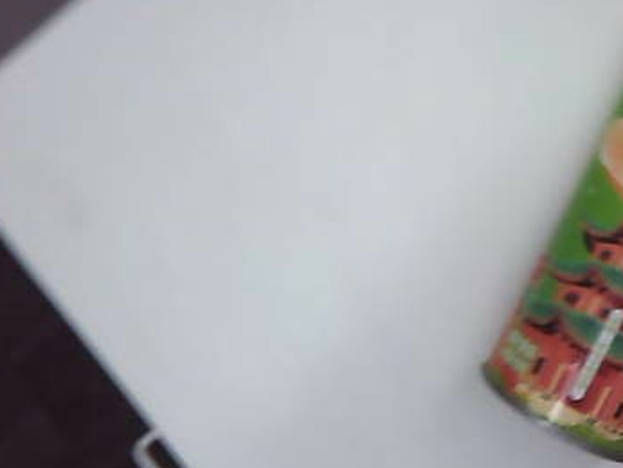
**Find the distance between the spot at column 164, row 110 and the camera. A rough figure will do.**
0.41m.

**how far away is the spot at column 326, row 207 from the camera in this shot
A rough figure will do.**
0.38m.

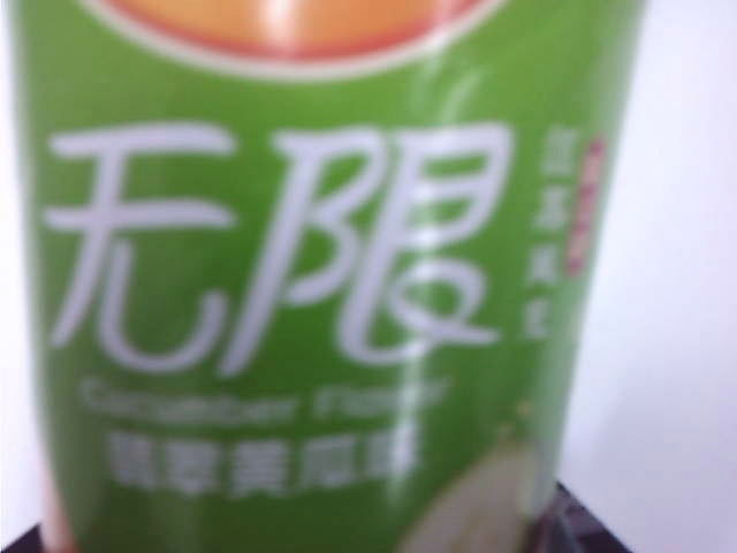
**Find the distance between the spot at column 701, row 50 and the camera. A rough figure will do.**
0.09m.

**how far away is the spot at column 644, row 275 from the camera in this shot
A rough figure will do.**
0.10m.

